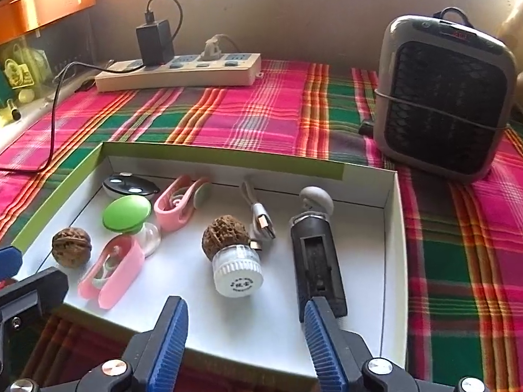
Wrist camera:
How far away from the viewer does the small heater at pixel column 445, row 90 sit?
about 7.7 in
How wide is the white cap at pixel column 238, row 275 from the gripper's point of view?
about 1.0 in
Checking: how far is the orange tray at pixel column 24, row 11 from my camera right now?
about 13.9 in
